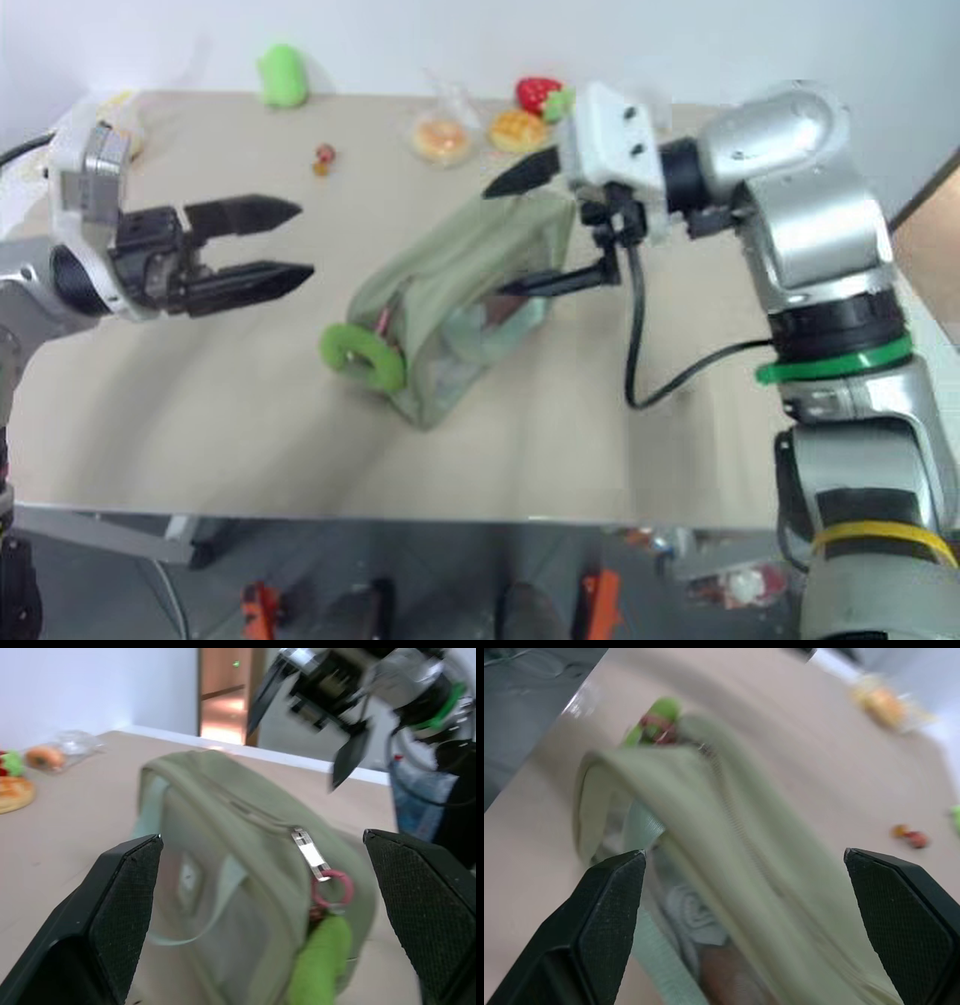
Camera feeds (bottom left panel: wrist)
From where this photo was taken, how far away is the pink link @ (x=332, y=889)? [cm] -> Roughly 17.0 centimeters from the viewpoint.
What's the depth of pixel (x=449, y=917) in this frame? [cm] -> It's roughly 6.3 centimeters from the lens.
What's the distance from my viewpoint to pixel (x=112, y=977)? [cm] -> I'd estimate 6.3 centimeters.
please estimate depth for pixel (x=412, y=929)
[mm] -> Close to 75 millimeters.
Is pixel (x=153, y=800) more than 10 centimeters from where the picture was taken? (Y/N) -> Y
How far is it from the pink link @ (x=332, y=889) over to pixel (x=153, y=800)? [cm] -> Close to 15.1 centimeters.
